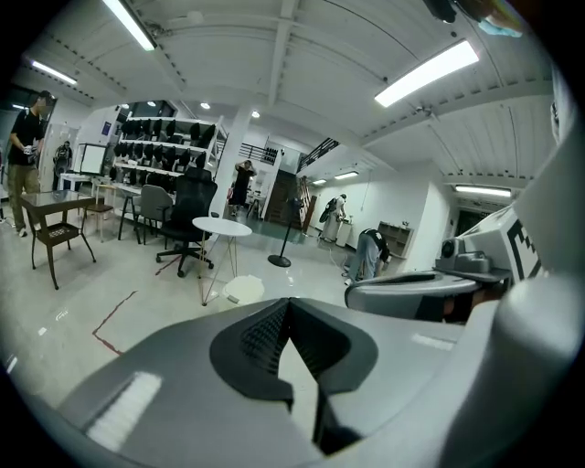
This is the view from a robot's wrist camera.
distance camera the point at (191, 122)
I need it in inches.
It's about 55.3 inches away.
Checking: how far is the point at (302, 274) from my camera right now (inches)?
83.5 inches, roughly.
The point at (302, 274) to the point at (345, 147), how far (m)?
Around 3.394 metres.
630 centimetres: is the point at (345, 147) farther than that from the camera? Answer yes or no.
No
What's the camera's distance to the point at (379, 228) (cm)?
Approximately 303.5 centimetres.
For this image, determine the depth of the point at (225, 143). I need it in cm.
201.8 centimetres or so.
